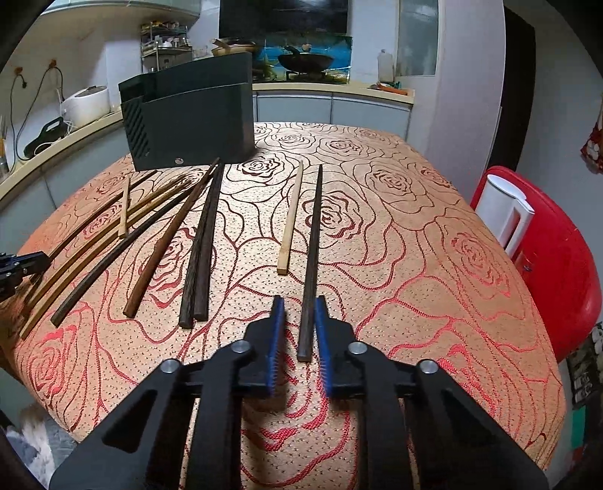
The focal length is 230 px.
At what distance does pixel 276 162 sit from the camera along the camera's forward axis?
306mm

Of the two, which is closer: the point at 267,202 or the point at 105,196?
the point at 267,202

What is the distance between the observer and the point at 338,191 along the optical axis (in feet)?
0.798

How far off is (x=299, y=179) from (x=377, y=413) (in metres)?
0.245

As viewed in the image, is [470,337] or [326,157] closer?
[470,337]

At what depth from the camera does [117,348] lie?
0.323 feet

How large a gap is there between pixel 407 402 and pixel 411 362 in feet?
0.153

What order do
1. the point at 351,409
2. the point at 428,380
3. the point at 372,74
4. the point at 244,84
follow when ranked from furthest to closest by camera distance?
1. the point at 372,74
2. the point at 244,84
3. the point at 351,409
4. the point at 428,380

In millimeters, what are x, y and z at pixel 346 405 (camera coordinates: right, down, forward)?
(22, 74, 89)

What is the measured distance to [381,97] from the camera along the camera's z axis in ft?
2.857

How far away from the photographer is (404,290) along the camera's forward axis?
0.143 metres

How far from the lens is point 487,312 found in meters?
0.124

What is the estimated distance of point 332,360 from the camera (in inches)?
3.01

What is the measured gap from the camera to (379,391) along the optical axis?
5.7cm

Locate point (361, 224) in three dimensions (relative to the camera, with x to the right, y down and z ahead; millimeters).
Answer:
(54, -20, 197)

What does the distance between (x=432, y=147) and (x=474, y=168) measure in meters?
0.229

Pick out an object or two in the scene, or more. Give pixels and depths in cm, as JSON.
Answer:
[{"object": "holder", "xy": [192, 120], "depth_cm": 25.9}, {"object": "black chopstick", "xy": [312, 245], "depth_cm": 17.3}]

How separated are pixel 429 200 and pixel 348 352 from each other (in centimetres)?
23.6
